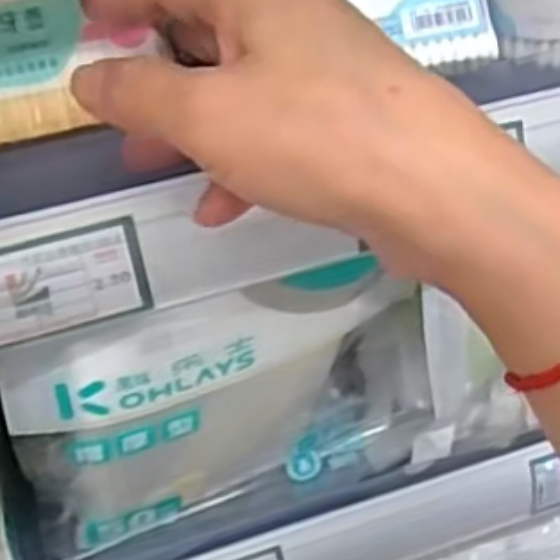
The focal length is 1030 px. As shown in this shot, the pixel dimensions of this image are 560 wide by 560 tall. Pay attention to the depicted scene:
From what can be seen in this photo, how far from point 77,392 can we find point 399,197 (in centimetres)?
18.6

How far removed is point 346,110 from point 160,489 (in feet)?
0.853

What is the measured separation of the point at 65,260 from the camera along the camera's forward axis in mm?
326

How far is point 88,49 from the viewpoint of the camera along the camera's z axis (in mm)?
349

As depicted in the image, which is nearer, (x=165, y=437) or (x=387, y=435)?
(x=165, y=437)

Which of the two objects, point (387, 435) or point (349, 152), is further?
point (387, 435)

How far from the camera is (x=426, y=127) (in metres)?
0.225

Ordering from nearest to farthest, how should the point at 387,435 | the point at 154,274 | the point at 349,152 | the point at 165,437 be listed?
the point at 349,152 → the point at 154,274 → the point at 165,437 → the point at 387,435

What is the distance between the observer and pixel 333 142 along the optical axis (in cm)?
23.0

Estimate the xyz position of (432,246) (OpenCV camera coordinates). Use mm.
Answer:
(34, -8, 229)

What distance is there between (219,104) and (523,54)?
16.1 centimetres

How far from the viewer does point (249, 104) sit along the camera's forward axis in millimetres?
239

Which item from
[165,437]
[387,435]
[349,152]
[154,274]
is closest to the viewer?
[349,152]

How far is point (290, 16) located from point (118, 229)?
0.356 ft

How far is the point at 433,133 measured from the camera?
0.738 feet

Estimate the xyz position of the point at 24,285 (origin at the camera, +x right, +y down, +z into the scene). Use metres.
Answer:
(-0.079, 0.001, 0.325)

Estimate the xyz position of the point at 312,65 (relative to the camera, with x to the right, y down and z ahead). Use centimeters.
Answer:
(0.8, -5.0, 23.7)

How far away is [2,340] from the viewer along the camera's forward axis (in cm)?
33.4

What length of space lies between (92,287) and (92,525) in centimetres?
15.5

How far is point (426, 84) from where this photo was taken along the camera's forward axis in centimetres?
23.6

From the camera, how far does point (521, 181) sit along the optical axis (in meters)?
0.223

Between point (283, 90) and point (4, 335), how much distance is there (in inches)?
5.68
